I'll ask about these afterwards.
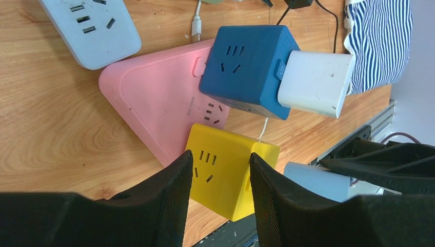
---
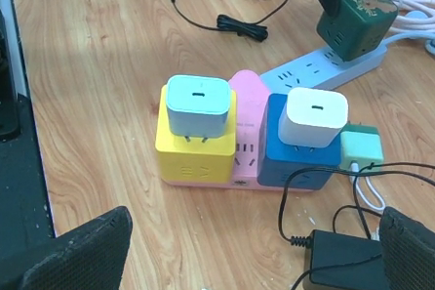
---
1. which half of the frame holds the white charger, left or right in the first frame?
Right
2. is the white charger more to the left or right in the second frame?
Right
